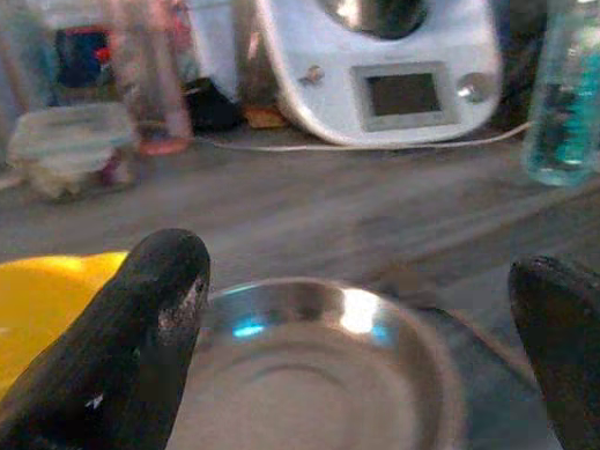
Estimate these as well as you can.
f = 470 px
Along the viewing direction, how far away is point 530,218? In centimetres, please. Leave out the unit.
40.6

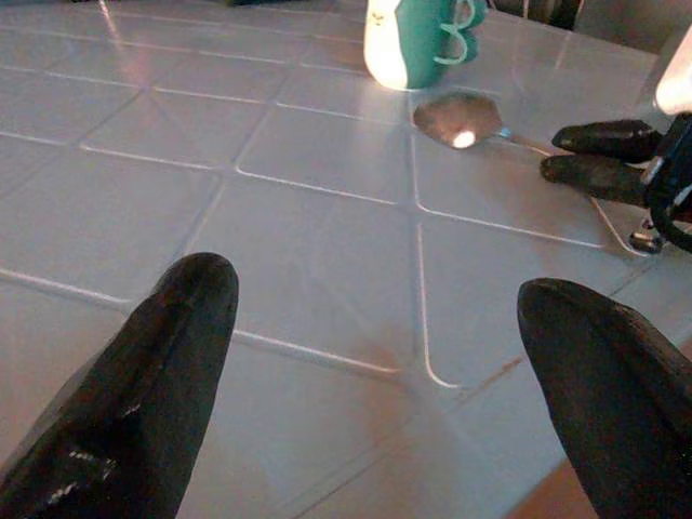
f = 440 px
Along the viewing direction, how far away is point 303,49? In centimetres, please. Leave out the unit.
45.1

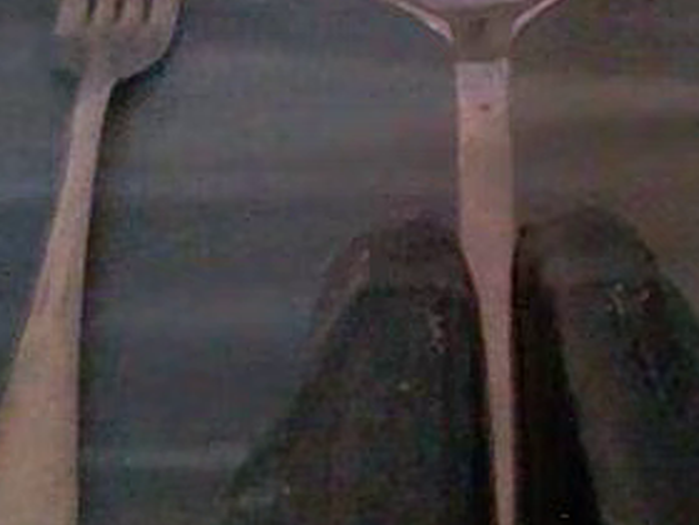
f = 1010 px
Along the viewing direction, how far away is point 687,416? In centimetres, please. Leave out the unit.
6.5

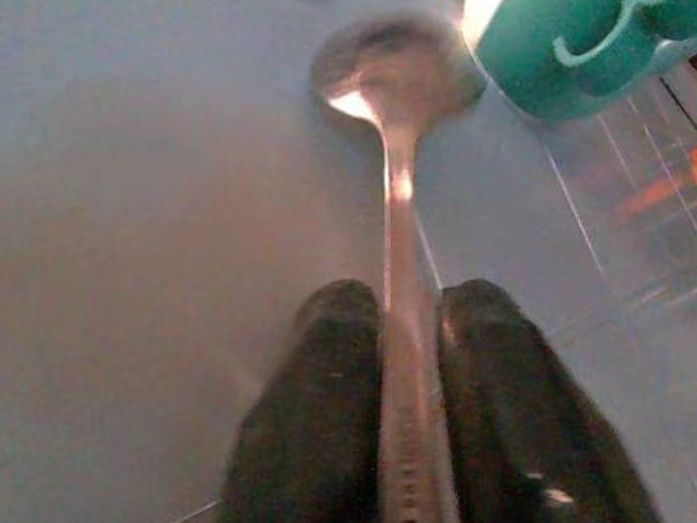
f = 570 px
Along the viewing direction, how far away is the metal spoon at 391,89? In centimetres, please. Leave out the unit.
13.4

